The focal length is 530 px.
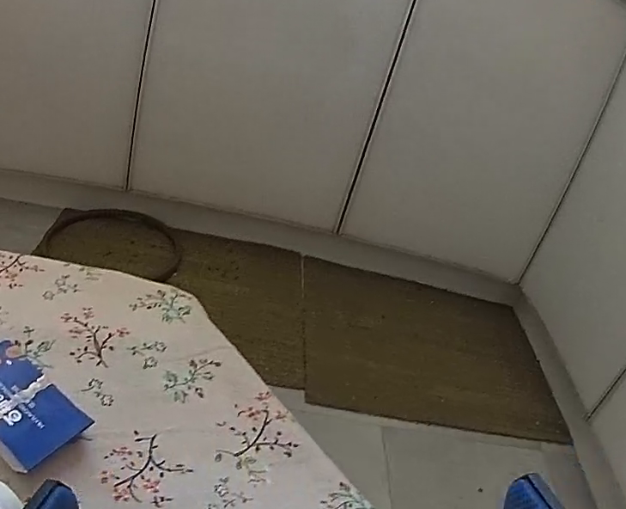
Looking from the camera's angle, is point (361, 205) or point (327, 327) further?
point (361, 205)

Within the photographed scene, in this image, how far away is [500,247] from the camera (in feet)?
3.408

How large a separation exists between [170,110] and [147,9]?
0.614 feet

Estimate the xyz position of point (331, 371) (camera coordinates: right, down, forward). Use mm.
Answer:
(29, 183, 815)

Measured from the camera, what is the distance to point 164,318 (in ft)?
1.357

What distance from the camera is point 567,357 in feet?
2.797

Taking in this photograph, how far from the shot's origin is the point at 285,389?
756 mm

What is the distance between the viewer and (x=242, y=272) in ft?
3.215

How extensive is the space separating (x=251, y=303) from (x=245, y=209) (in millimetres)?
190

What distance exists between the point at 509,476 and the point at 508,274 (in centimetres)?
47.4

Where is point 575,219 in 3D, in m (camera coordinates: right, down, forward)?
(0.499, -0.081, 0.924)

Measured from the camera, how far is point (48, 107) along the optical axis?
34.02 inches

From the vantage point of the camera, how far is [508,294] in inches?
44.04

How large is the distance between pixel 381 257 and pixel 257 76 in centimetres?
43.9

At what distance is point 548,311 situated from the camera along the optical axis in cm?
95.1

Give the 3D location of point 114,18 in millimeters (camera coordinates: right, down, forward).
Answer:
(-325, -411, 792)

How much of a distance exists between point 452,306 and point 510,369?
0.189 m

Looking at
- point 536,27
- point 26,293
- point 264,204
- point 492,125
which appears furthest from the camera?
point 264,204

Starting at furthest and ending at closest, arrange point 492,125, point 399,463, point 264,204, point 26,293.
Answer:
point 264,204 → point 492,125 → point 399,463 → point 26,293

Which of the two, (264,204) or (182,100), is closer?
(182,100)

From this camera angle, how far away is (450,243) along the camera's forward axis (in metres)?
1.035

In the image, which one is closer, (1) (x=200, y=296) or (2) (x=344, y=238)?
(1) (x=200, y=296)

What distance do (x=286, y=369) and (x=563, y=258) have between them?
565 millimetres
